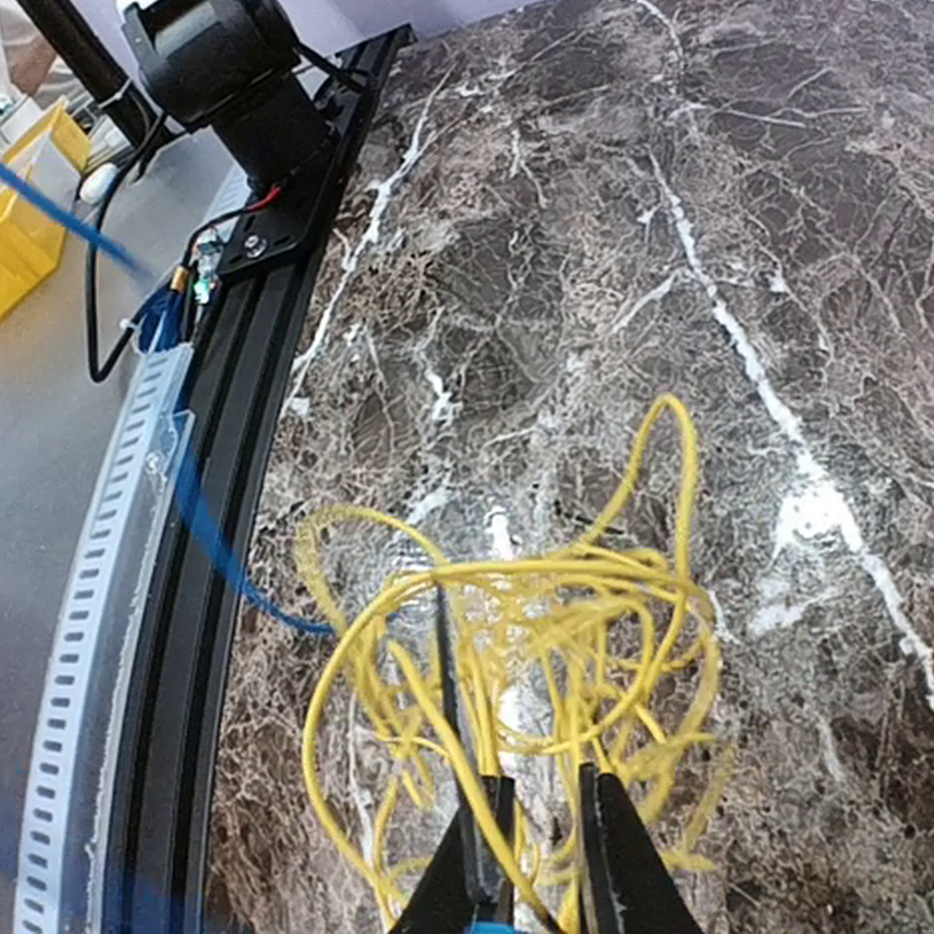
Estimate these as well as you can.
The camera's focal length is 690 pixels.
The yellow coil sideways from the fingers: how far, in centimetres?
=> 0.4 centimetres to the left
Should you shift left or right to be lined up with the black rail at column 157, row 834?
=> Left
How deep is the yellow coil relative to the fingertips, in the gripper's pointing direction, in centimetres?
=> About 9.1 centimetres
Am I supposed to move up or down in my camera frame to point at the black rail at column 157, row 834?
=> Down
